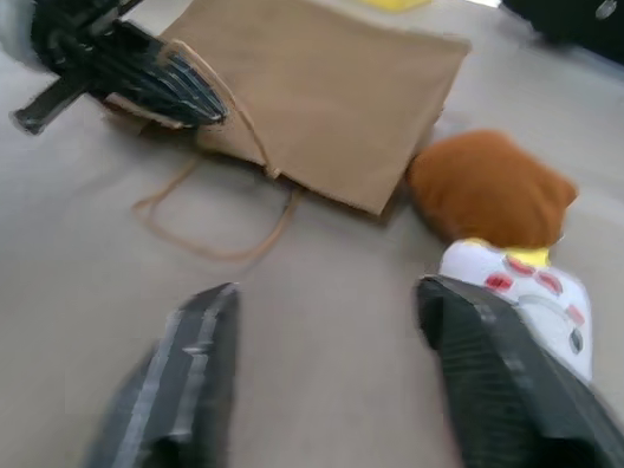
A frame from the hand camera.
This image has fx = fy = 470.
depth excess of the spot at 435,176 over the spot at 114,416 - 19.9 cm
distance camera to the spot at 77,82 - 24.4 cm
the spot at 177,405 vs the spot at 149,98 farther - the spot at 149,98
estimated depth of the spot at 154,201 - 27.0 cm
